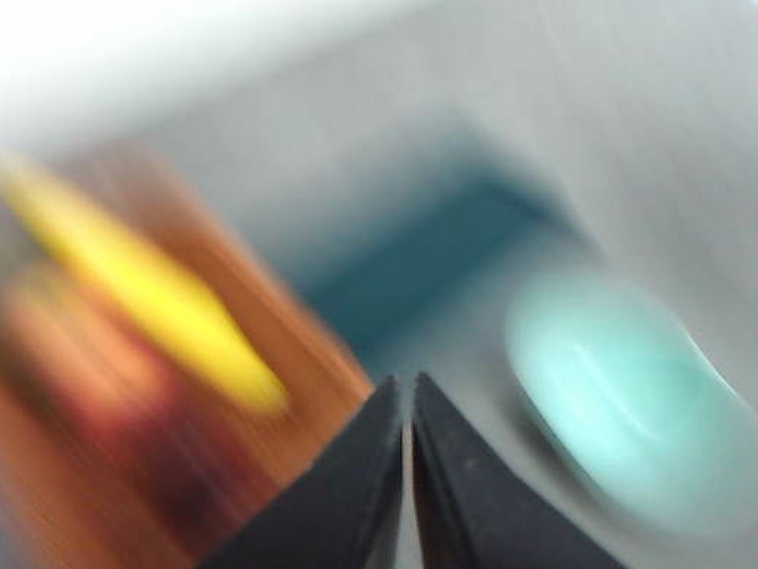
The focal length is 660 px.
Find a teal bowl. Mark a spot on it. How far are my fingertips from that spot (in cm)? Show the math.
Where the fingertips would meet: at (413, 394), depth: about 12.3 cm
Teal bowl: at (632, 395), depth: about 45.5 cm
Forward = object depth - fingertip depth = 45.5 - 12.3 = 33.2 cm
Right of the fingertips: about 15.2 cm
Down from the fingertips: about 8.0 cm
Total distance = sqrt(forward^2 + right^2 + down^2) = sqrt(33.2^2 + 15.2^2 + 8.0^2) = 37.4 cm
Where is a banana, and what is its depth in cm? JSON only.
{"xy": [150, 294], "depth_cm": 45.1}
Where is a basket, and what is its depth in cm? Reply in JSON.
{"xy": [16, 470], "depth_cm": 36.0}
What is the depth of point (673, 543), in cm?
39.0
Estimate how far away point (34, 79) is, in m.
0.699
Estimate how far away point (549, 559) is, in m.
0.069
